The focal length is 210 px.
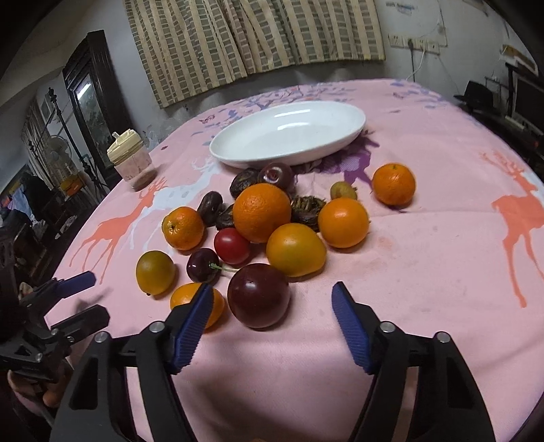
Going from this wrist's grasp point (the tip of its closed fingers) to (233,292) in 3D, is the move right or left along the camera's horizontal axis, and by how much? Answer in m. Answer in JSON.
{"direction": "left", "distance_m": 0.025}

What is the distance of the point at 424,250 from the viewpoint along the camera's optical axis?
0.132 metres

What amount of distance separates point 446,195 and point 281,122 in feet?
1.073

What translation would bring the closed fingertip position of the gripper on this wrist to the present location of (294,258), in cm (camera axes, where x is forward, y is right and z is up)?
(0.5, 1.3, 1.9)

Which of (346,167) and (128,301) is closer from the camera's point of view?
(128,301)

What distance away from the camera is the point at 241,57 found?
812 mm

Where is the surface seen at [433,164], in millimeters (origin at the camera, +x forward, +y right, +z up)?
(197, 202, 85)

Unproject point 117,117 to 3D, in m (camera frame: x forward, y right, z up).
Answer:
(1.089, -1.198, 0.874)

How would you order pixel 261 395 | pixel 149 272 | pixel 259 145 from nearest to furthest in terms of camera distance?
1. pixel 261 395
2. pixel 149 272
3. pixel 259 145

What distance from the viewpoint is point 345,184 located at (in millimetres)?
180

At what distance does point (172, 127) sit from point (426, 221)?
4.771ft

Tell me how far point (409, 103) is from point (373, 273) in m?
0.496

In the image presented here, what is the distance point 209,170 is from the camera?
0.322 meters

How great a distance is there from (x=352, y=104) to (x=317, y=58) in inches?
27.74

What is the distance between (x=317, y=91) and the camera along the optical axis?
55.5 centimetres

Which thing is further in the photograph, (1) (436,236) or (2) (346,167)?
(2) (346,167)

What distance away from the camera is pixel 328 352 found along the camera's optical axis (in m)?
0.103

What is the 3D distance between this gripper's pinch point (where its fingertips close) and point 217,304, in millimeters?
42

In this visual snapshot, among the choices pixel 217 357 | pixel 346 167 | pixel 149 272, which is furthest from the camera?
pixel 346 167

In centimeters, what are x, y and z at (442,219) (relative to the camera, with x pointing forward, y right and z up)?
(14.3, 15.2, 1.1)

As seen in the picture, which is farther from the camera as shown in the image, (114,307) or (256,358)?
(114,307)

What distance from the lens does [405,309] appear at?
10.8 cm

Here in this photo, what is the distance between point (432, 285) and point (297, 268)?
10.0 centimetres

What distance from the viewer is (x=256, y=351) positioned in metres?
0.114

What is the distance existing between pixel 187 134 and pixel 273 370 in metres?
0.643

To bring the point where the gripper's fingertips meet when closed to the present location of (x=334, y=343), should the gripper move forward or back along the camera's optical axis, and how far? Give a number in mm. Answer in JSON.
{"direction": "back", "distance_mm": 24}

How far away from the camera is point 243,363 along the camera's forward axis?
0.356ft
